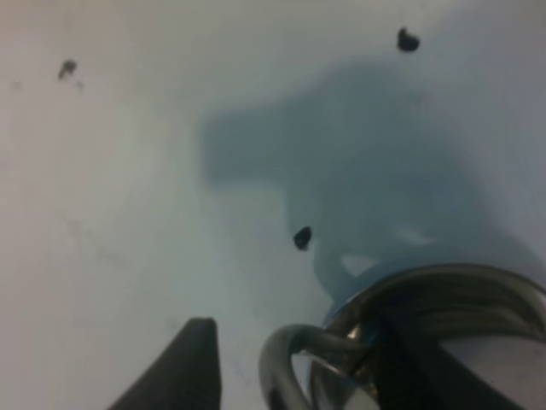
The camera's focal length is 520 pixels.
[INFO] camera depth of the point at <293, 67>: 16 centimetres
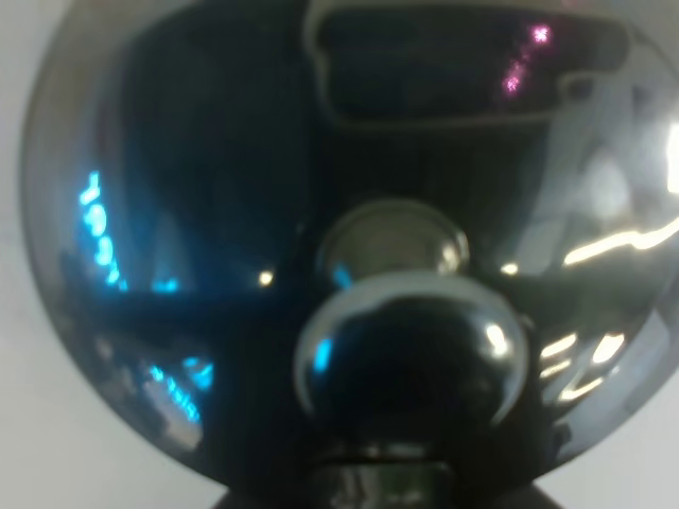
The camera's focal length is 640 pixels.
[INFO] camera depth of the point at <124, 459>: 20 centimetres
